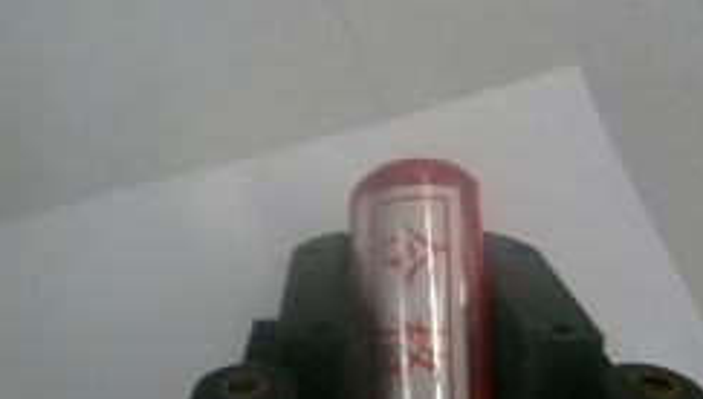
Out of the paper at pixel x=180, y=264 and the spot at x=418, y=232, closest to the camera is the spot at x=418, y=232.
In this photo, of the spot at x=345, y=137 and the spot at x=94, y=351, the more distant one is the spot at x=345, y=137.
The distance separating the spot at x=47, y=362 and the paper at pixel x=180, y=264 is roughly 3.3 centimeters.
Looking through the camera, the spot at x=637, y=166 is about 14.7 centimeters away.
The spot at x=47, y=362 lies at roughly 12.5 centimeters from the camera.
